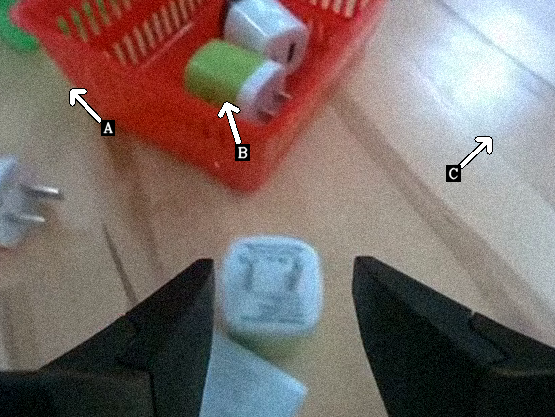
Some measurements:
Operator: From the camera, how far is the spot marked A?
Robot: 0.210m
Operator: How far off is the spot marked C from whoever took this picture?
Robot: 0.214m
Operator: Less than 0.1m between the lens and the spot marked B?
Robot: no
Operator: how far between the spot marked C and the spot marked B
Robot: 0.126m
